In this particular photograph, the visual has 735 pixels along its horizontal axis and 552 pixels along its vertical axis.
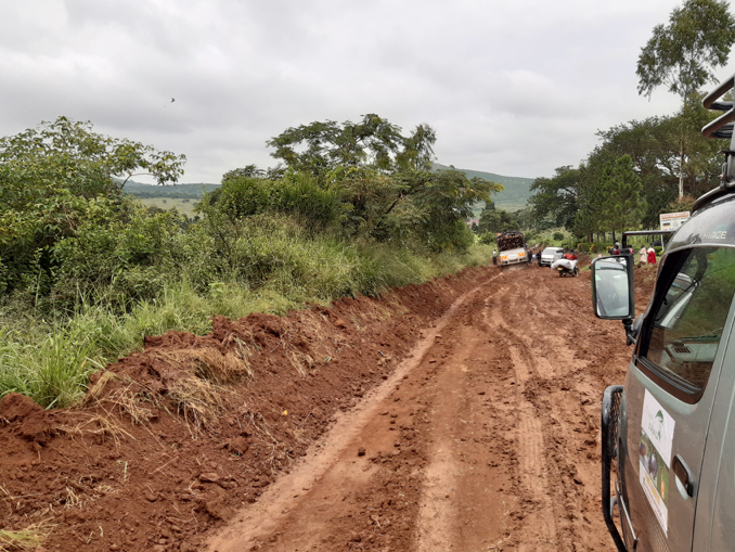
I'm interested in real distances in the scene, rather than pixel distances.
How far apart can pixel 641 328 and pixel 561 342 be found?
6.60 meters

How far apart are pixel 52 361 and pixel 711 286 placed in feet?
15.3

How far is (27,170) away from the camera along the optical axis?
22.8ft

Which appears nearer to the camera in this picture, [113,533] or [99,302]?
[113,533]

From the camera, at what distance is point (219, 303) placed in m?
6.92

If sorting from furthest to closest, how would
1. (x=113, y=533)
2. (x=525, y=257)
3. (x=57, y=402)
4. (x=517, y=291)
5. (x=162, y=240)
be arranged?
1. (x=525, y=257)
2. (x=517, y=291)
3. (x=162, y=240)
4. (x=57, y=402)
5. (x=113, y=533)

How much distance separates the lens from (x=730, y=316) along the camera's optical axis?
1277 mm

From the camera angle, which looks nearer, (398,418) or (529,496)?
(529,496)

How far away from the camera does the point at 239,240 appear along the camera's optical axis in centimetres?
883

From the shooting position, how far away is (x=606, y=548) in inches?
116

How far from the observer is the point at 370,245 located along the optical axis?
1321 centimetres

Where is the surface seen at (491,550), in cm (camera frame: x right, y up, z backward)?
(79, -176, -300)

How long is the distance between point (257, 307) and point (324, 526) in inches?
173

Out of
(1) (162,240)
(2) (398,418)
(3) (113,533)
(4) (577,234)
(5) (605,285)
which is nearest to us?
(5) (605,285)

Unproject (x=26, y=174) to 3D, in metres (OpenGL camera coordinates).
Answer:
(-5.19, 1.55, -6.85)

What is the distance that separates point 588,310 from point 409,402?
318 inches

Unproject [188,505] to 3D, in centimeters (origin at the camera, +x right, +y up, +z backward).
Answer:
(-140, -179, -355)

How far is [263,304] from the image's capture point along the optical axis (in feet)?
24.6

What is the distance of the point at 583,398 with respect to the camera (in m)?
5.48

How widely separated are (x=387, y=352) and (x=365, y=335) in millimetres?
583

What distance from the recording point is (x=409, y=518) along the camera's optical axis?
3386mm

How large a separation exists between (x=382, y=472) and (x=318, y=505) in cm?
70

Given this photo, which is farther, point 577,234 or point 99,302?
point 577,234
